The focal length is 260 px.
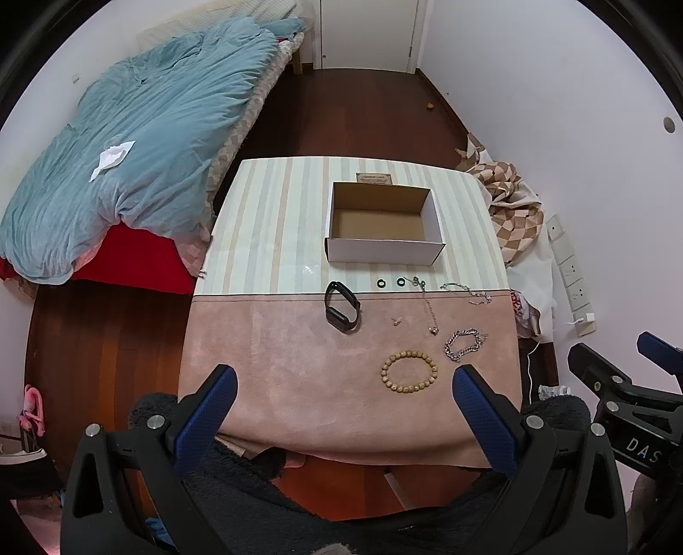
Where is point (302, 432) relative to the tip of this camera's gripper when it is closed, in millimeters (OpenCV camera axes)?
(-56, 165, 195)

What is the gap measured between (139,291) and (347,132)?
4.297 feet

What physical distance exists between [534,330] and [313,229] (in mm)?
757

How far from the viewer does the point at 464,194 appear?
512 mm

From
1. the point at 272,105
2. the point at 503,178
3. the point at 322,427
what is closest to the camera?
the point at 322,427

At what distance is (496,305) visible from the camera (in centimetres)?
40.8

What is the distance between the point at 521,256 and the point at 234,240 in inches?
35.01

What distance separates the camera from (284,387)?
351mm

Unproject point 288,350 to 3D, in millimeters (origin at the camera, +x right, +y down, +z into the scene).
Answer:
(-80, 89, 373)

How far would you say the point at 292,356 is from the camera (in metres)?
0.369

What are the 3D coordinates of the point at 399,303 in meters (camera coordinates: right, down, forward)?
(0.089, 0.021, 0.406)

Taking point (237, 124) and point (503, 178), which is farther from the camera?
point (503, 178)

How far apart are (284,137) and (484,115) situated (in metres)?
1.112

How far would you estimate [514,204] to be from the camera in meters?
0.749

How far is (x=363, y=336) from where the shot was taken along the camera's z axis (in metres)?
0.384

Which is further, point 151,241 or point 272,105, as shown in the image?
point 272,105

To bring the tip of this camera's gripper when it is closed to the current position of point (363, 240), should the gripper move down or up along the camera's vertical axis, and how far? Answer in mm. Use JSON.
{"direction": "up", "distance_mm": 104}

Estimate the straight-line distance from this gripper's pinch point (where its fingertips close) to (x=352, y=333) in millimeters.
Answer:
258

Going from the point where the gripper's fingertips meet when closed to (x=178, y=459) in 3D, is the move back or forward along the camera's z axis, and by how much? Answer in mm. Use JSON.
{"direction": "back", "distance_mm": 76}

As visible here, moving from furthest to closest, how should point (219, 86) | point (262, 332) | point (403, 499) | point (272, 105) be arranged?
point (272, 105), point (219, 86), point (403, 499), point (262, 332)

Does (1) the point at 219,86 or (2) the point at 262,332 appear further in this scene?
(1) the point at 219,86

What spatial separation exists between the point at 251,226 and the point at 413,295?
0.315 metres

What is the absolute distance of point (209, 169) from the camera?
0.533m

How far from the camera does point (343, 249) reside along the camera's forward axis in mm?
394

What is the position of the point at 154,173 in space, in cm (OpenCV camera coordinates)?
(-35.5, -21.8, 36.3)

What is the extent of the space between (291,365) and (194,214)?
0.355m

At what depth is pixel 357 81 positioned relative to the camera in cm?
161.4
